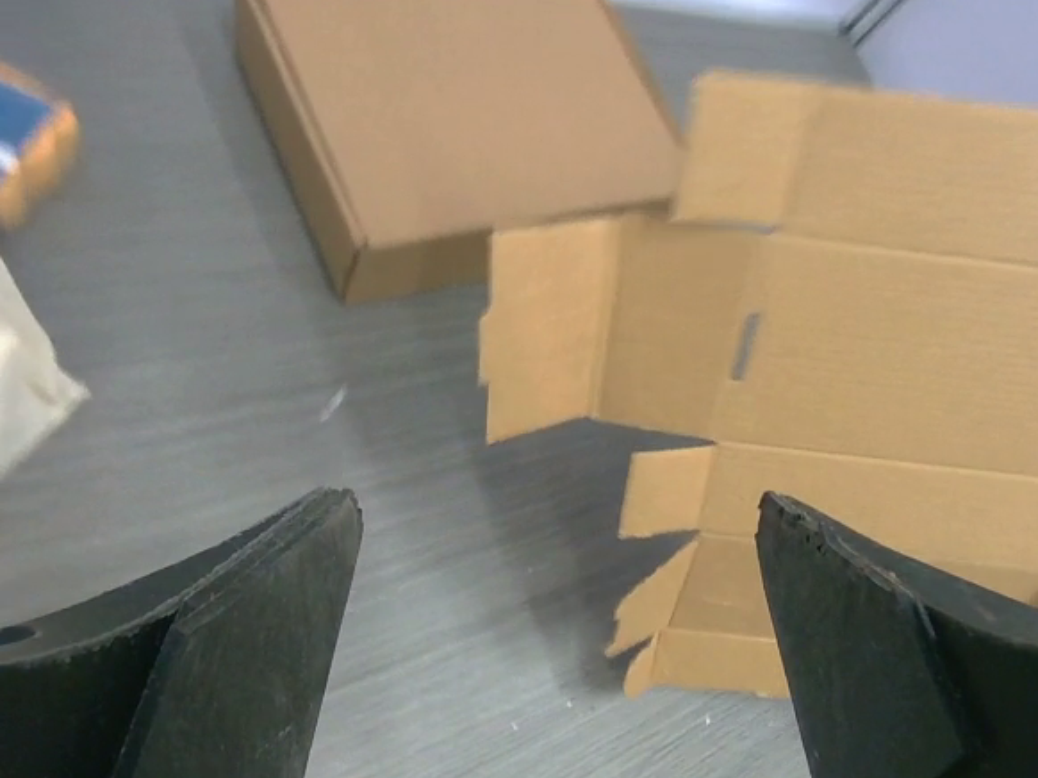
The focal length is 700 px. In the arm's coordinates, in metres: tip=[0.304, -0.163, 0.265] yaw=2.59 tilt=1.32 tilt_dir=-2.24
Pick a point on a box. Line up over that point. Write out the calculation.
Box: at (434, 116)
Spot straight below the gripper: (350, 641)
Error right in the picture ≈ -0.001 m
Error up in the picture ≈ 0.287 m
Picture right, in the arm's axes = (cos(yaw), sin(yaw)) = (cos(2.59), sin(2.59)) = (-0.852, 0.524)
Picture up, in the arm's axes = (-sin(yaw), cos(yaw)) = (-0.524, -0.852)
Move = error right × picture right + error up × picture up = -0.001 × (-0.852, 0.524) + 0.287 × (-0.524, -0.852) = (-0.150, -0.245) m
Goal = tip + move = (0.304, -0.163) + (-0.150, -0.245) = (0.154, -0.408) m
Distance to move = √((-0.150)² + (-0.245)²) = 0.287 m
Lined up already (within 0.02 m)? 0.287 ≥ 0.02, so no
